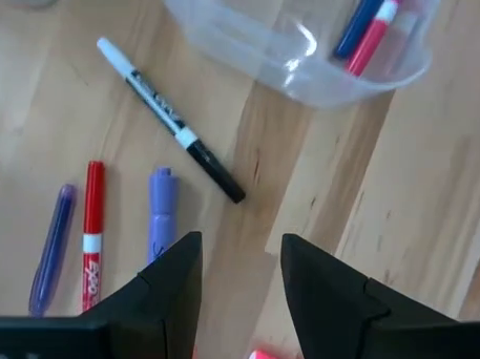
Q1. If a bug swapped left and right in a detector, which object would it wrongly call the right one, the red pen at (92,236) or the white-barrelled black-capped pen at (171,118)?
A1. the red pen

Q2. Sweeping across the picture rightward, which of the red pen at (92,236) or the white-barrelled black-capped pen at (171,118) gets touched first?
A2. the red pen

